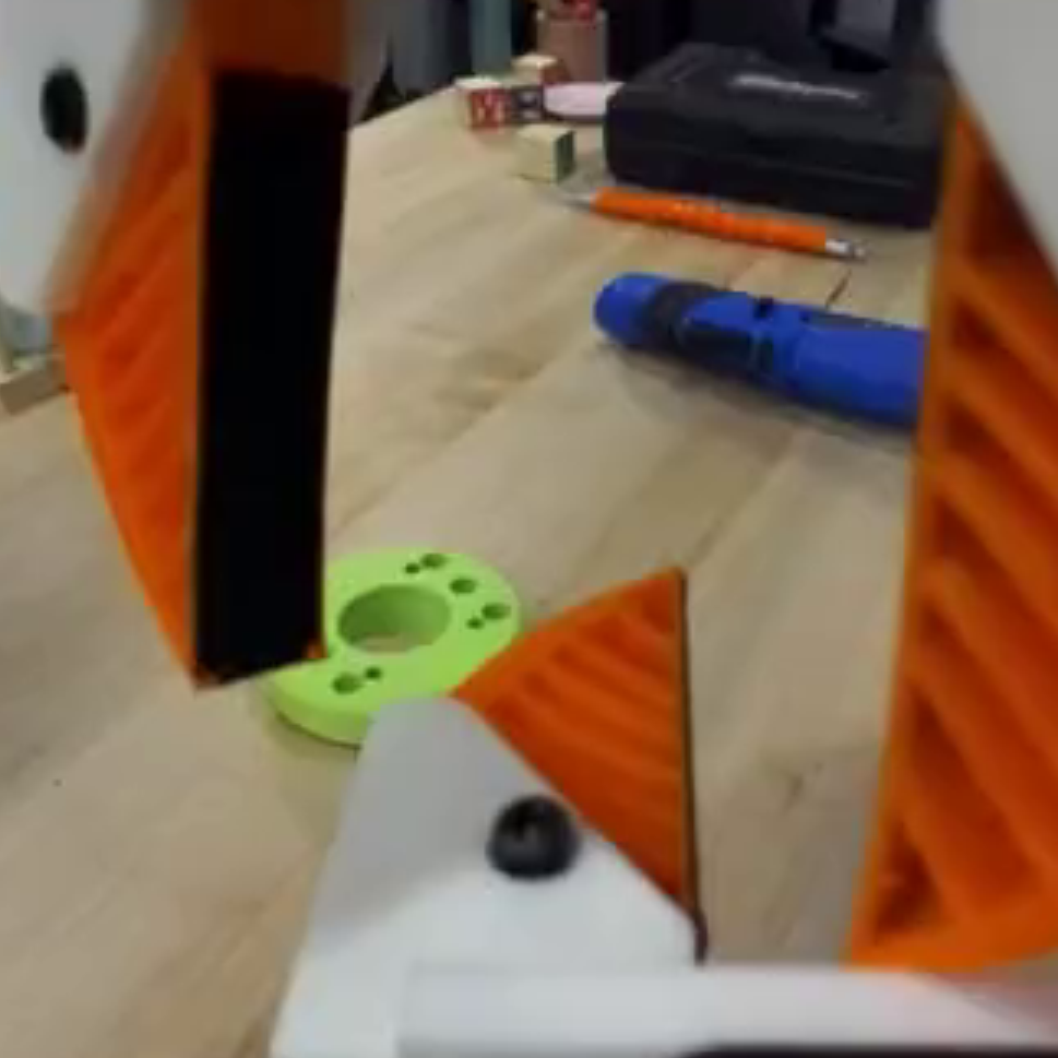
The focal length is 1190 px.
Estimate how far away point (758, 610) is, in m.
0.452
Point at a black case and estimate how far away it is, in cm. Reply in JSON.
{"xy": [794, 122], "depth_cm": 76.6}
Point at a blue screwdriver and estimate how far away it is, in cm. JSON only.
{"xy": [761, 342], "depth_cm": 56.8}
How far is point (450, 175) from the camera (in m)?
0.832
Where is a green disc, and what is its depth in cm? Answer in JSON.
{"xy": [394, 637], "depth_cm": 42.8}
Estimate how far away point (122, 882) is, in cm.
33.9
